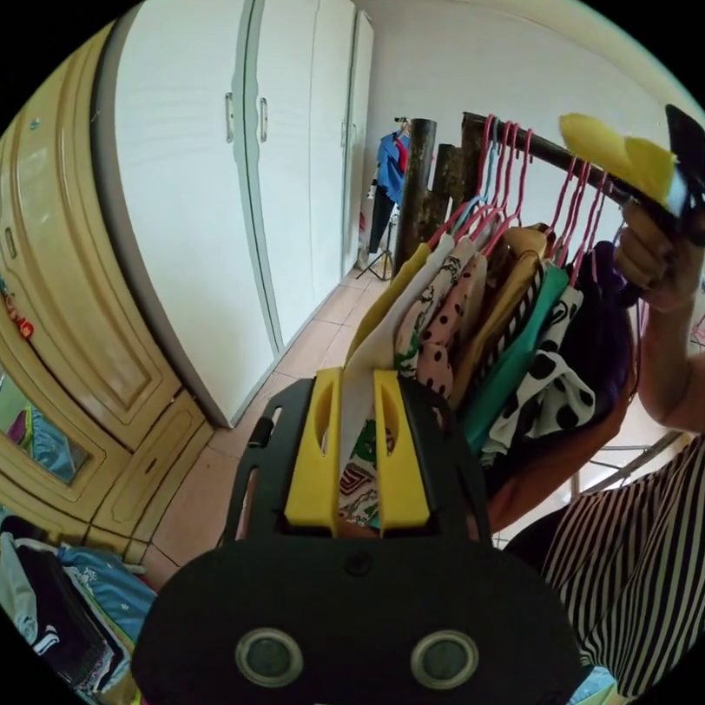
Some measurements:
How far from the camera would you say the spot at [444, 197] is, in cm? 29.0 cm
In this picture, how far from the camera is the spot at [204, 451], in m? 1.146 m
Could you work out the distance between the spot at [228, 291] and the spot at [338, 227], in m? 1.294 m
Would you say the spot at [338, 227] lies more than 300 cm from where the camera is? no
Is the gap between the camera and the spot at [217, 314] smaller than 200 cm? yes
